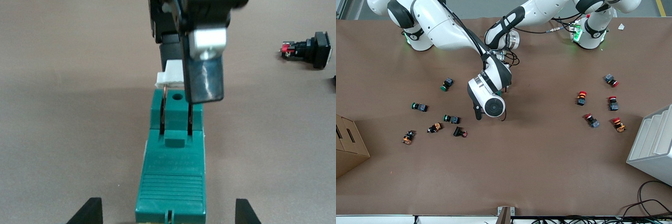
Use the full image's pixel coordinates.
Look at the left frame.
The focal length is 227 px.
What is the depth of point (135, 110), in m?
0.244
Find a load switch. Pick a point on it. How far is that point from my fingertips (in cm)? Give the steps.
Where the fingertips would meet: at (168, 211), depth ≈ 16.4 cm
Load switch: at (171, 171), depth ≈ 15.0 cm
Ahead = object depth − fingertip depth = 15.0 − 16.4 = -1.4 cm
Right of the fingertips ≈ 0.3 cm
Down from the fingertips ≈ -3.2 cm
Straight-line distance = √(ahead² + right² + down²) = √((-1.4)² + 0.3² + (-3.2)²) = 3.5 cm
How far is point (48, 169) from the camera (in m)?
0.188
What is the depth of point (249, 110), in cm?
24.6
